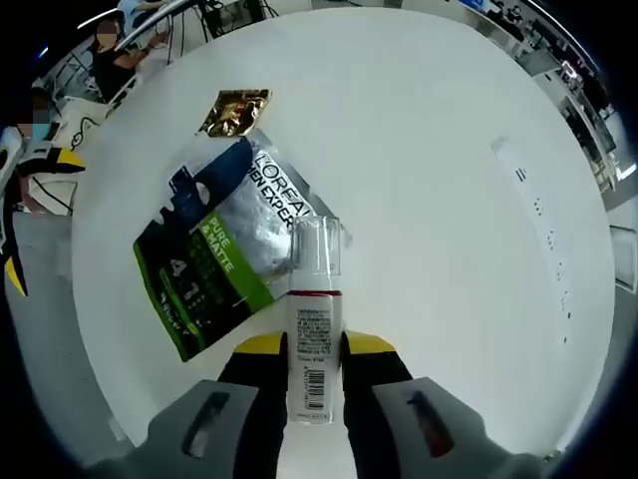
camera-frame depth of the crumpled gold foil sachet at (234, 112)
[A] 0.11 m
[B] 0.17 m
B
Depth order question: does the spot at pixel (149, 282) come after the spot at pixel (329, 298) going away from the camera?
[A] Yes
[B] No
A
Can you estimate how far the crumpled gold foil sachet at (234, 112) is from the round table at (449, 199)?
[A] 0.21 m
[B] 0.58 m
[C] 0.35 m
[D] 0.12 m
A
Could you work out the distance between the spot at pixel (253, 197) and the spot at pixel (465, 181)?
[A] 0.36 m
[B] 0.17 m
B
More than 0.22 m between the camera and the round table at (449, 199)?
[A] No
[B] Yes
A
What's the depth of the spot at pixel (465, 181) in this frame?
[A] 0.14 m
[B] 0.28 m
A
